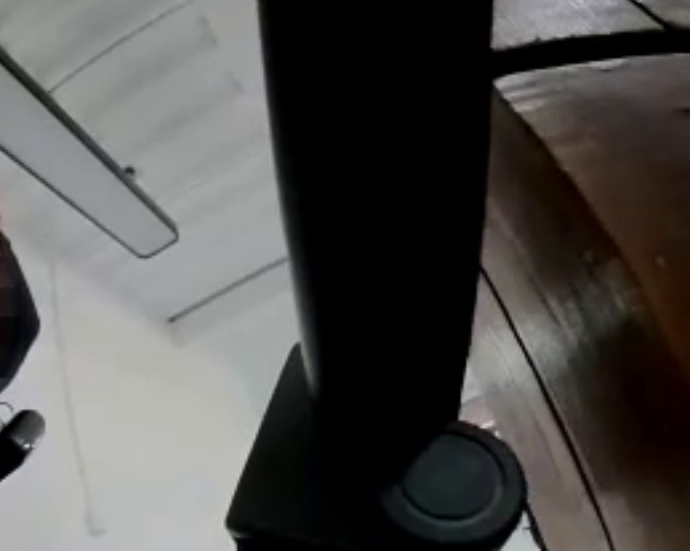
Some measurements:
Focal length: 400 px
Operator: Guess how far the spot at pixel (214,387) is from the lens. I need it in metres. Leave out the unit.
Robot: 2.44
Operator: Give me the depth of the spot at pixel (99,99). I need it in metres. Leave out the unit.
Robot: 1.40
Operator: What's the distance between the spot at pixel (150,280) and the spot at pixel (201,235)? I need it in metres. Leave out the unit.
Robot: 0.43
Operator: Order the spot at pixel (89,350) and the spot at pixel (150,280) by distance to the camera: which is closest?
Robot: spot at pixel (89,350)
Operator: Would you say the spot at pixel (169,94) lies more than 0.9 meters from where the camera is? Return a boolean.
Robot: true
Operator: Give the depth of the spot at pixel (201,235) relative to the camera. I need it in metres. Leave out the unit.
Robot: 2.15
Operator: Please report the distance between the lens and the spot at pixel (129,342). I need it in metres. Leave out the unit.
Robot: 1.85
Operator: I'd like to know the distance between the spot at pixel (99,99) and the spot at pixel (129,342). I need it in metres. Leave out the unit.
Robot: 1.07
